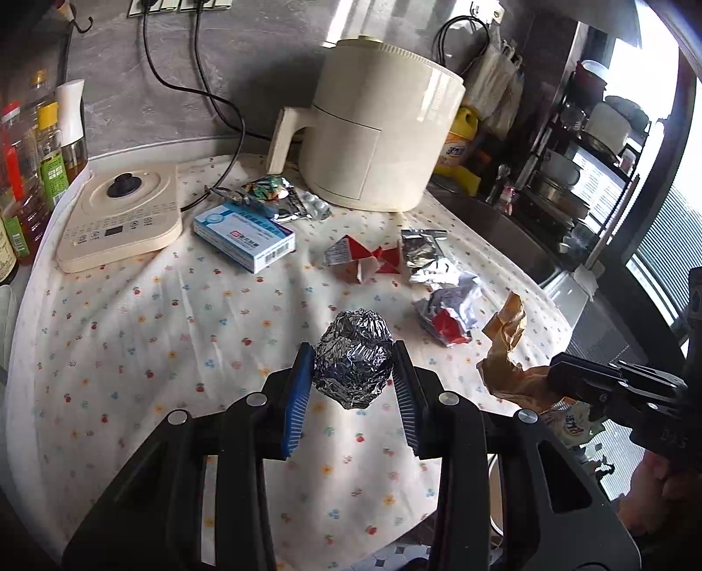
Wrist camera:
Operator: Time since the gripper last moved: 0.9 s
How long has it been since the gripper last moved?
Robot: The gripper last moved 0.9 seconds ago.
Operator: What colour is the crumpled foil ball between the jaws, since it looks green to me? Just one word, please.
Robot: Silver
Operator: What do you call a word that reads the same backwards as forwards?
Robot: A palindrome
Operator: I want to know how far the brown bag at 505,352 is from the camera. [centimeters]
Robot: ~14.6 centimetres
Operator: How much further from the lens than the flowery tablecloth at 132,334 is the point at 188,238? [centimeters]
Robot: ~9.4 centimetres
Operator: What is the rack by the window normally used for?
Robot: Holding pots and dishes
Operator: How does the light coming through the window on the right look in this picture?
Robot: It's very bright, with parts of the window washed out to white.
